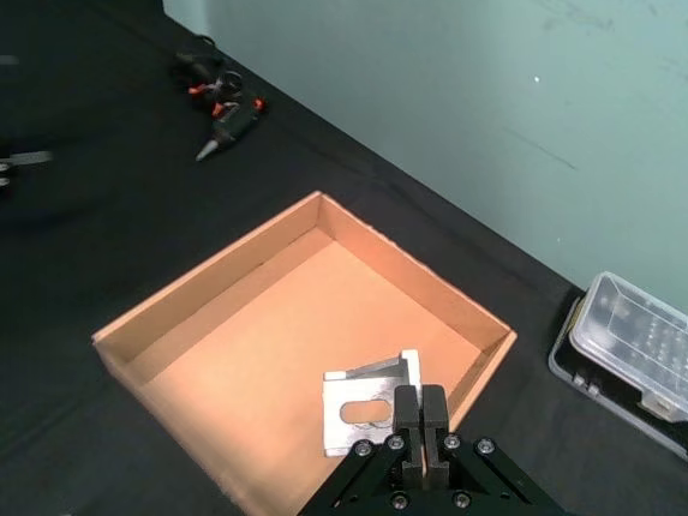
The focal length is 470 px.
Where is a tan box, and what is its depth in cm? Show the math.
Pixel: (225, 354)
Endpoints: (180, 442), (434, 274)
Apparent span = √((434 − 180)² + (442 − 274)²) = 305 px
Actual span ≈ 21.1 cm
Distance = focal length × actual span ÷ apparent span = 470 × 21.1 ÷ 305 = 32.5 cm
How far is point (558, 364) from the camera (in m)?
0.375
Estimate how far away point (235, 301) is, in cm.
36.2
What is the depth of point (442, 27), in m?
0.693
